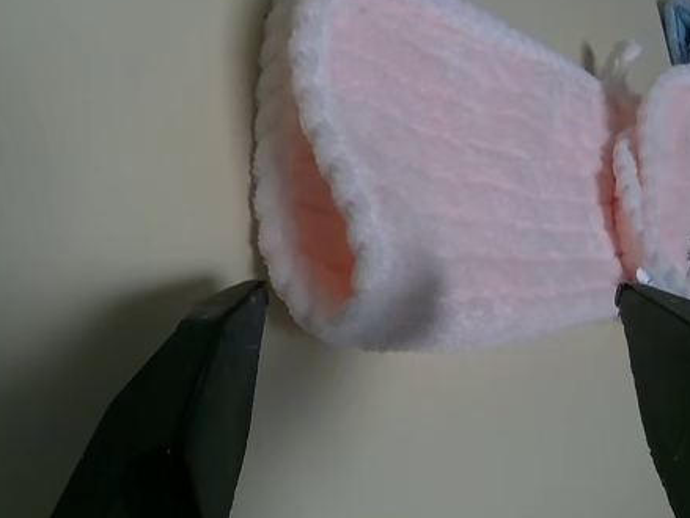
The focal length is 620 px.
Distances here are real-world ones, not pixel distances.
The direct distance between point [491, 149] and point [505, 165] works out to 0.010 meters.
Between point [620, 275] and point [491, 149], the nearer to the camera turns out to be point [491, 149].
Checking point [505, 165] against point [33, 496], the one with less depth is point [33, 496].
